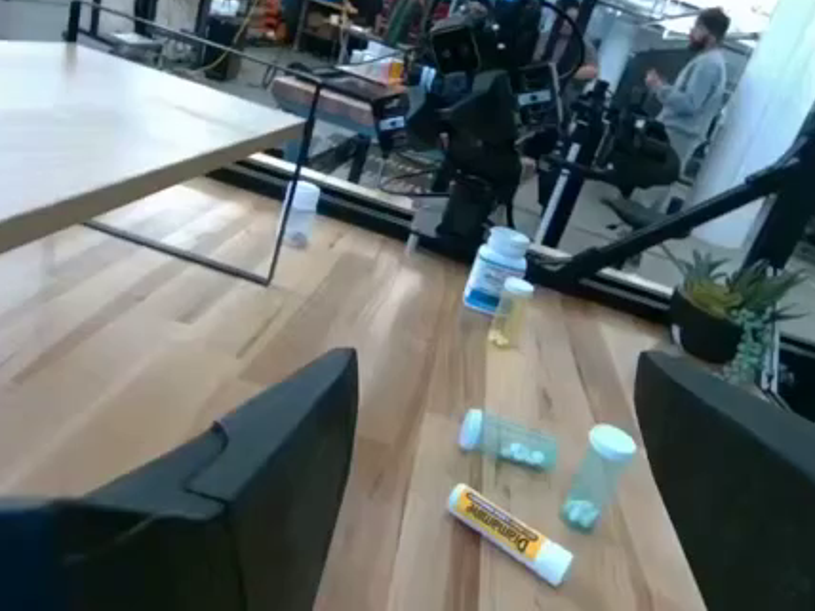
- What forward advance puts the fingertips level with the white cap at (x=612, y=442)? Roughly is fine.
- about 0.20 m
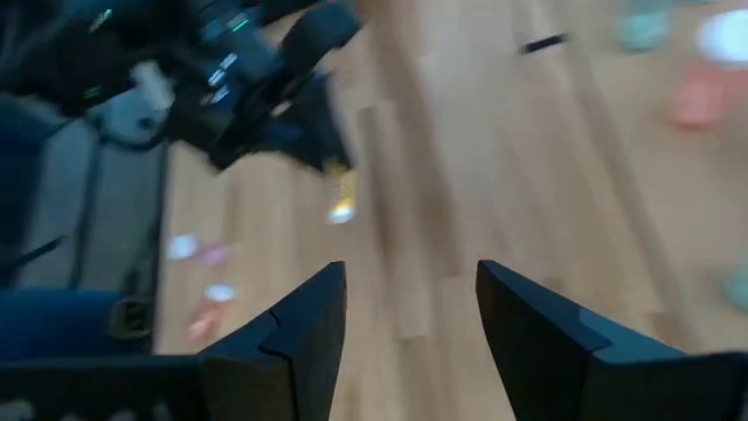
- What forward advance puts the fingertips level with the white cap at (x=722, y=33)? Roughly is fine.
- about 0.08 m
